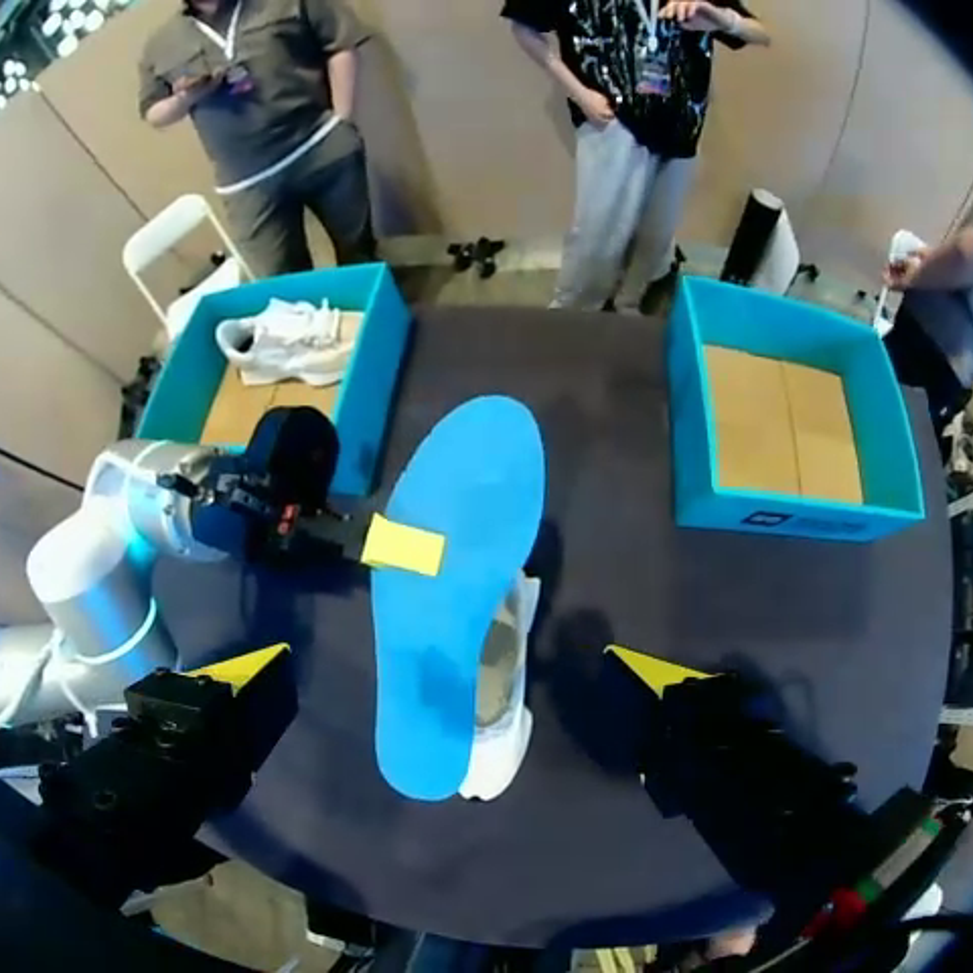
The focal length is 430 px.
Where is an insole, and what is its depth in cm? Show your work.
Pixel: (471, 485)
Edges: (374, 572), (494, 608)
Size in pixels = √((494 - 374)² + (608 - 572)²) = 125 px
Actual size ≈ 7.0 cm
Distance = focal length · actual size / size in pixels = 430 · 7.0 / 125 = 24.1 cm
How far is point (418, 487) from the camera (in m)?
0.247
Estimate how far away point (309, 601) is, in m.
0.554
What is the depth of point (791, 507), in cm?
35.4
